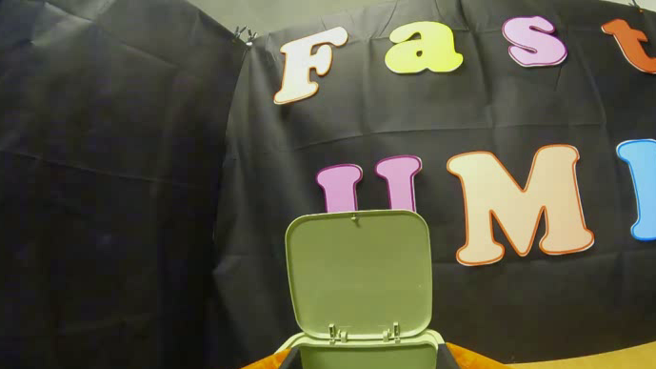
Looking at the lid, how wide is it? Reply in plain English. It measures about 186 mm.
How far away from the viewer does the lid sit? Reply in plain English. 380 mm.
